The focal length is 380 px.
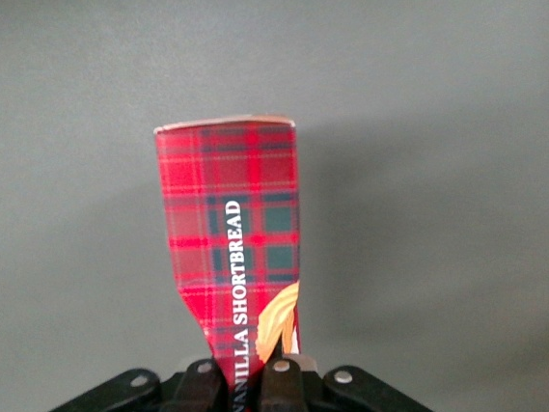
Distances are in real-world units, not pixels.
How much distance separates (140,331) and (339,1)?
0.381 metres

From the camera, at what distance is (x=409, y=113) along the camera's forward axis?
35.3 cm

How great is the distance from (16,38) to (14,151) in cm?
10.0

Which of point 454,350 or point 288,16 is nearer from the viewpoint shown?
point 288,16

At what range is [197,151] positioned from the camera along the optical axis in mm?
102

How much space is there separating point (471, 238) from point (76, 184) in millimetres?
401

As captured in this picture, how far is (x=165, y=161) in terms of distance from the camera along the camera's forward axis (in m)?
0.102

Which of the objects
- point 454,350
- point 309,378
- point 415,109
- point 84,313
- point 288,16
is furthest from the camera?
point 454,350

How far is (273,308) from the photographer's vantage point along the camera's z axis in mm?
112

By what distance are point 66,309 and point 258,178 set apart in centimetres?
38.0

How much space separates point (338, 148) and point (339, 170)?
0.071 ft

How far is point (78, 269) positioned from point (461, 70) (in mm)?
421

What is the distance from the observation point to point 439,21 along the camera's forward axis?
13.14 inches

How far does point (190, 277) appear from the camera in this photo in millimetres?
110

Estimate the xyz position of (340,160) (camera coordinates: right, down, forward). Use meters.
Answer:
(0.063, -0.044, 0.362)

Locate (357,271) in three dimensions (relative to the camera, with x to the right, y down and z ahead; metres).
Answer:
(0.088, 0.069, 0.393)

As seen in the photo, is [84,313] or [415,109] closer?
[415,109]

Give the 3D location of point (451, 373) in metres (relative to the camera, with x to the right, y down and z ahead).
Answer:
(0.207, 0.197, 0.431)

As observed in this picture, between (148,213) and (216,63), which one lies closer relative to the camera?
(216,63)

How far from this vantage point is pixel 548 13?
0.335 metres

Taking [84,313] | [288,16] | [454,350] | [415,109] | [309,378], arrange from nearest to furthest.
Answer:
[309,378], [288,16], [415,109], [84,313], [454,350]

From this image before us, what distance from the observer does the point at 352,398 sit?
97 mm

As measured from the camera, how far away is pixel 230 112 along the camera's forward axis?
0.347 metres
